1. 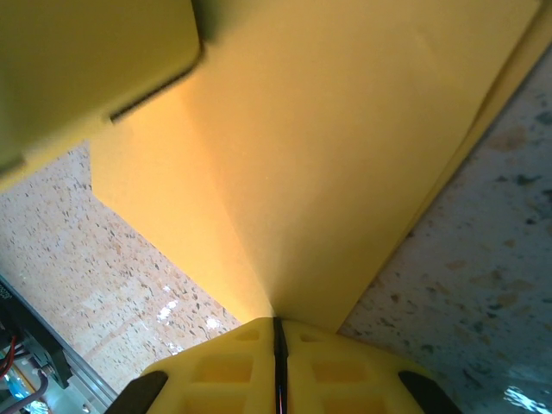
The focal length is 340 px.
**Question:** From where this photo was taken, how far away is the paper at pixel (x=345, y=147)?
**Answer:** 2.3 inches

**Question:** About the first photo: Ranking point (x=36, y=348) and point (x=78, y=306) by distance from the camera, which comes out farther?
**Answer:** Point (x=36, y=348)

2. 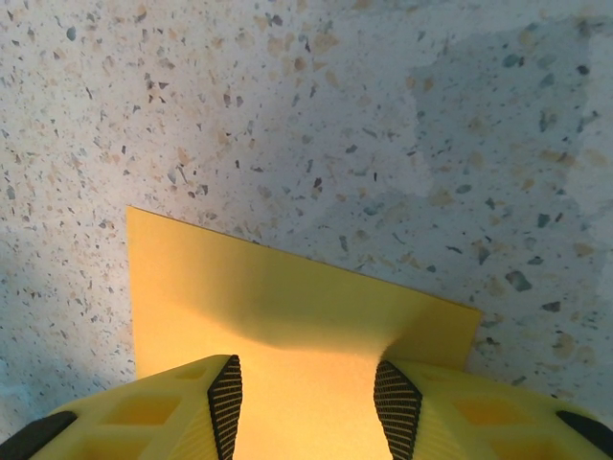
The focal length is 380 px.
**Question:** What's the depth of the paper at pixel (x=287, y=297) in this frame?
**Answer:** 3.8 inches

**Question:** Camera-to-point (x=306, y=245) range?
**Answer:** 3.5 inches

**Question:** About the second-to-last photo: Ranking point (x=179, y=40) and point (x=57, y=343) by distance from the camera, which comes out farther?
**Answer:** Point (x=57, y=343)

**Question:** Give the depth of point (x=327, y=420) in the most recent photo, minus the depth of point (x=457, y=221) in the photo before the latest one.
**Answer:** 1.9 inches

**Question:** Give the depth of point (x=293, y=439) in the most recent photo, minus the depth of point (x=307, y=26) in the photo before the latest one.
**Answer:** 2.2 inches

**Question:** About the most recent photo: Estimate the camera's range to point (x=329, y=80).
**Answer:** 3.0 inches

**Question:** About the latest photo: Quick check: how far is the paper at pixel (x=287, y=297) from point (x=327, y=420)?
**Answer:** 1.5 inches

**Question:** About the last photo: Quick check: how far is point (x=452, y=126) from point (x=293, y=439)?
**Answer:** 3.7 inches

